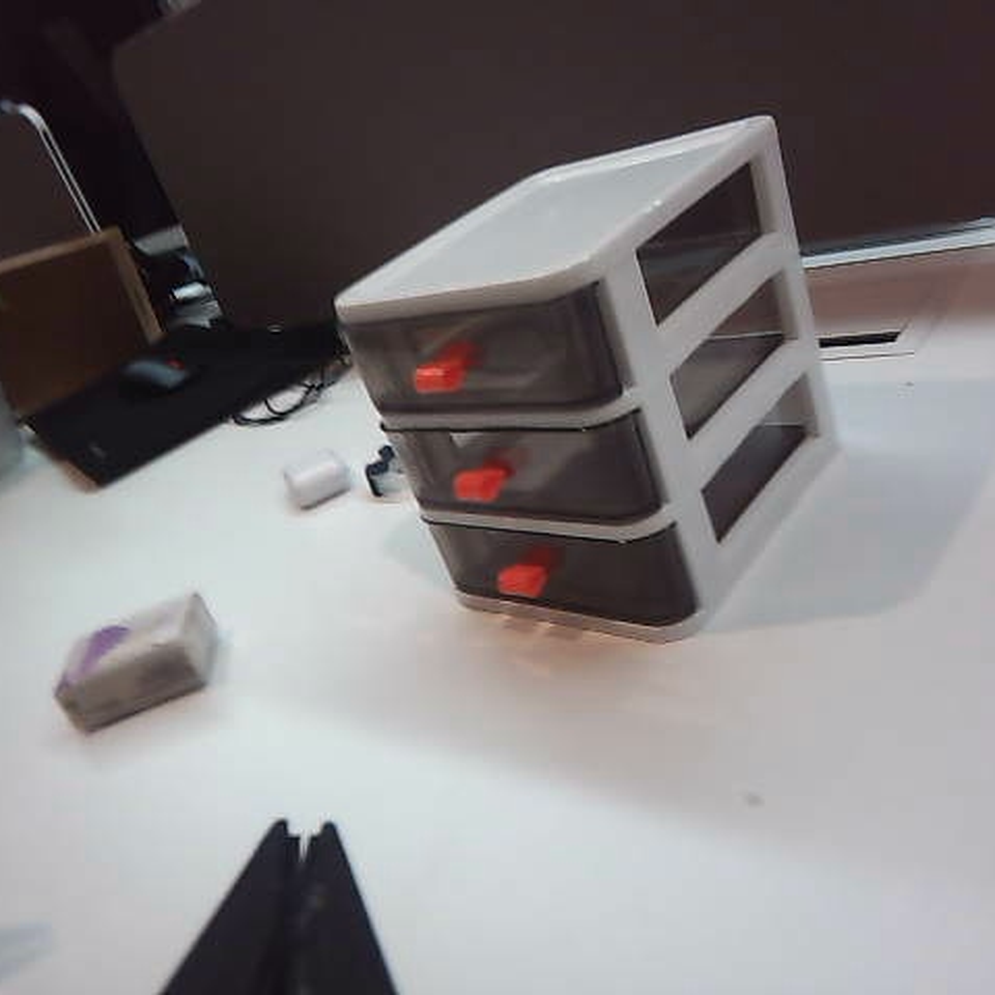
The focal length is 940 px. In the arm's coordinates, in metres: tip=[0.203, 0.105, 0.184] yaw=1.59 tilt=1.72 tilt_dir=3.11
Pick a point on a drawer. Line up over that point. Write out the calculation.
Drawer: at (629, 581)
Where the gripper would land: below the image
Offset right in the image: about 0.056 m
Offset up in the image: about 0.259 m
Image right, in the arm's axes = (cos(yaw), sin(yaw)) = (cos(1.59), sin(1.59)) = (-0.019, 1.000)
Image up, in the arm's axes = (-sin(yaw), cos(yaw)) = (-1.000, -0.019)
Move = offset right * image right + offset up * image up = 0.056 * (-0.019, 1.000) + 0.259 * (-1.000, -0.019) = (-0.260, 0.051) m
New position = tip + move = (0.203, 0.105) + (-0.260, 0.051) = (-0.057, 0.156) m
Length of the move = sqrt((-0.260)^2 + 0.051^2) = 0.265 m
Lined up before the move (within 0.02 m)? 0.265 >= 0.02, so no
